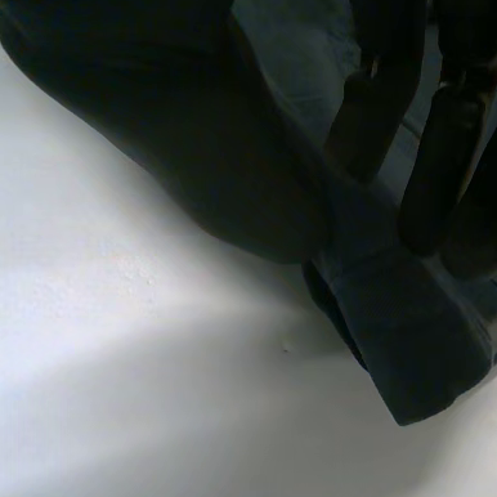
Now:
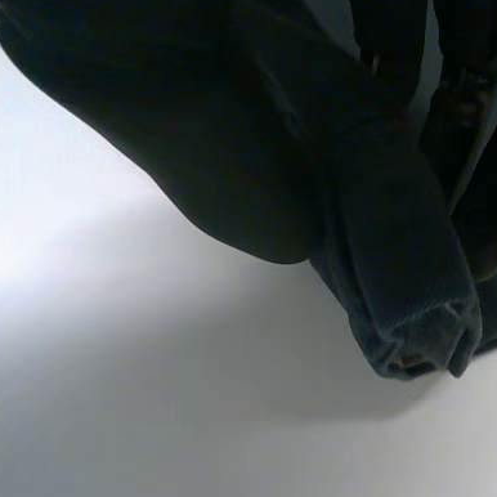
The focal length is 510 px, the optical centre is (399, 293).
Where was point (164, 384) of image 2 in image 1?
out of view
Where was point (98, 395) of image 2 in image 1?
out of view
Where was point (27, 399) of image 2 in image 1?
out of view
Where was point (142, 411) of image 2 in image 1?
out of view
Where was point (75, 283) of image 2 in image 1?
out of view
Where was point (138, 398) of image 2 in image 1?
out of view
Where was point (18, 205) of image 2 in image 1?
out of view
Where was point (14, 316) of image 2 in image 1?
out of view
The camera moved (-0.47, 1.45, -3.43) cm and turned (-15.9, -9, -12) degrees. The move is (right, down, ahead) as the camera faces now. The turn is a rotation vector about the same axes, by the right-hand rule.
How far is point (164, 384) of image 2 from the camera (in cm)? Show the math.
Same point in image 1: out of view, so can't triangulate
Depth by eye ~ 14.2 cm
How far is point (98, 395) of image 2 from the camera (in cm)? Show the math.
Same point in image 1: out of view, so can't triangulate
Depth by eye ~ 13.4 cm
